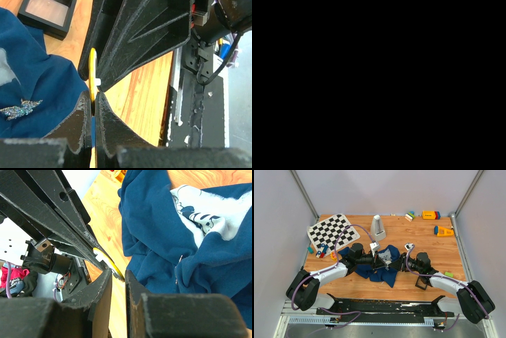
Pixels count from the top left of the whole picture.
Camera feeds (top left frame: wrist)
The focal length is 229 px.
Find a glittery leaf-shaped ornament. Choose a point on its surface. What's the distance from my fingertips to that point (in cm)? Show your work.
Where the fingertips would meet: pixel (94, 96), depth ≈ 14.9 cm
Glittery leaf-shaped ornament: pixel (20, 108), depth ≈ 22.6 cm
Ahead = object depth - fingertip depth = 22.6 - 14.9 = 7.7 cm
Right of the fingertips ≈ -7.4 cm
Down from the fingertips ≈ 2.2 cm
Straight-line distance = sqrt(ahead^2 + right^2 + down^2) = sqrt(7.7^2 + (-7.4)^2 + 2.2^2) = 10.9 cm
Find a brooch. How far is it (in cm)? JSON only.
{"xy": [93, 70], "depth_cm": 14.4}
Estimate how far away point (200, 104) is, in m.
0.40
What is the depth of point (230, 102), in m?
0.44
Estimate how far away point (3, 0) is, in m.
0.31
